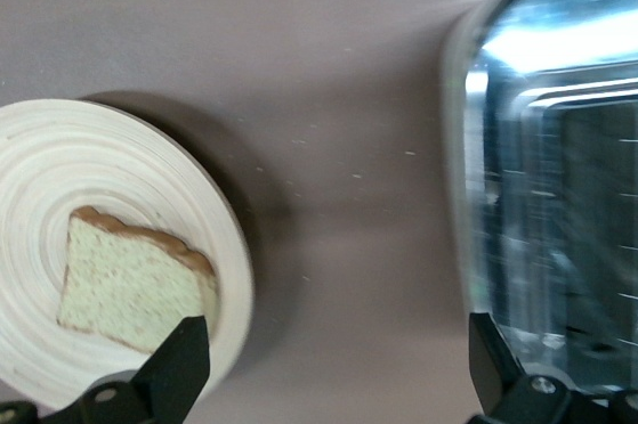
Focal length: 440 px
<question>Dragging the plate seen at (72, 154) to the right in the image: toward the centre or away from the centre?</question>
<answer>Toward the centre.</answer>
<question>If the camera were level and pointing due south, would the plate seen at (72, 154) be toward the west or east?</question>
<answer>East.</answer>
